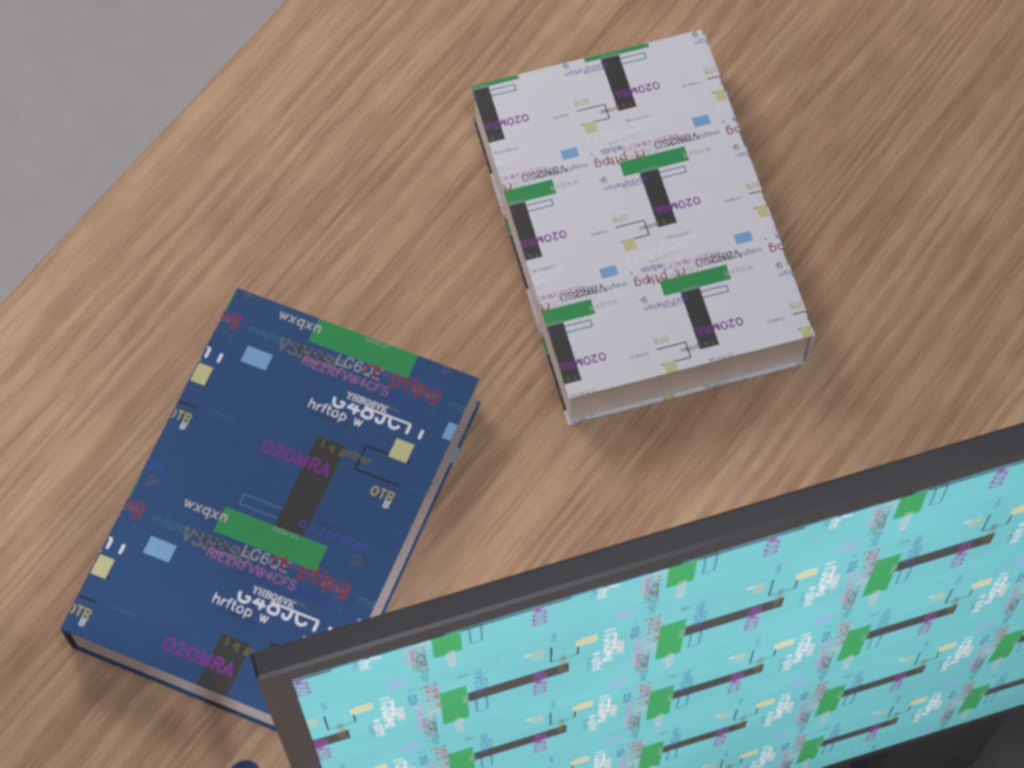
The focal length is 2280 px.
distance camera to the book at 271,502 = 1112 mm
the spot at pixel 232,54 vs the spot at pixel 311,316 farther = the spot at pixel 232,54
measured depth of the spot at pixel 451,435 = 1125 mm
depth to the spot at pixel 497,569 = 1129 mm
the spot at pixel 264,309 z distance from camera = 1155 mm
